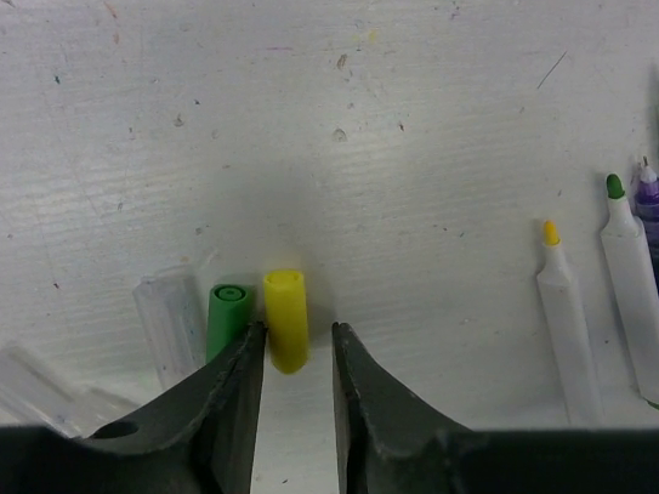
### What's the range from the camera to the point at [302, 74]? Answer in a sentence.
Relative to the camera, the point at [302, 74] sits at a depth of 4.8 inches.

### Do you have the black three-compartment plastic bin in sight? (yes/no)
no

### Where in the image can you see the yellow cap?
[285, 318]

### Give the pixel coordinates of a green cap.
[227, 313]

